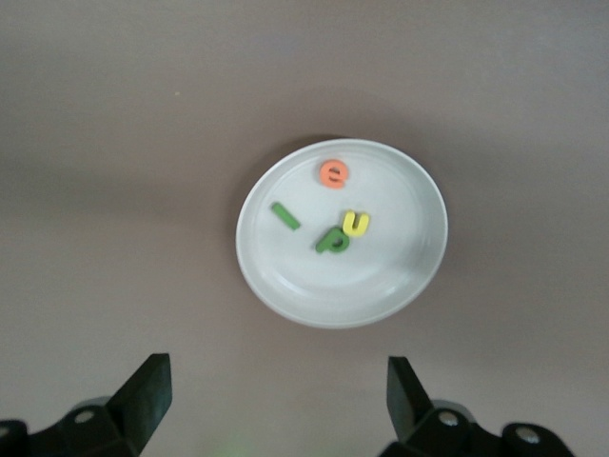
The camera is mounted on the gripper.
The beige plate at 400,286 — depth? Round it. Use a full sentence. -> The beige plate at 400,286 sits 0.38 m from the camera.
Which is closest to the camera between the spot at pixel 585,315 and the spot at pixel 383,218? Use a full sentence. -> When the spot at pixel 585,315 and the spot at pixel 383,218 are compared by distance to the camera, the closer is the spot at pixel 383,218.
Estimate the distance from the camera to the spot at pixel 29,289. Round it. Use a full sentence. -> From where the picture was taken, the spot at pixel 29,289 is about 0.38 m away.
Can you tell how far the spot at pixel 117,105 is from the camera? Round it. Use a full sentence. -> The spot at pixel 117,105 appears at a camera distance of 0.31 m.
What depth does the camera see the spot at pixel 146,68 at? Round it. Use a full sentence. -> The spot at pixel 146,68 lies at roughly 0.29 m from the camera.
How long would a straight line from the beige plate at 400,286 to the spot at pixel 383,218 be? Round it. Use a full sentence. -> Measured point to point, the beige plate at 400,286 and the spot at pixel 383,218 are 0.08 m apart.
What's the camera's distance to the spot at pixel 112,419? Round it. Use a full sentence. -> From the viewpoint of this photo, the spot at pixel 112,419 is 0.11 m away.
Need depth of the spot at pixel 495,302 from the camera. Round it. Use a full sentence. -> The camera sees the spot at pixel 495,302 at a depth of 0.41 m.
